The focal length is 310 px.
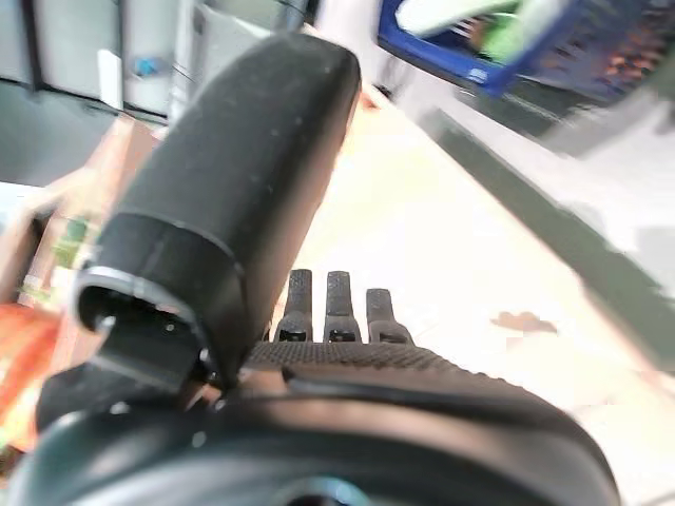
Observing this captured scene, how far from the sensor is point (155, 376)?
47 millimetres

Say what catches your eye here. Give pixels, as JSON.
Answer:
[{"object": "basket", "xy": [497, 58]}]

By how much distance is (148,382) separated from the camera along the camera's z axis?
0.047 metres
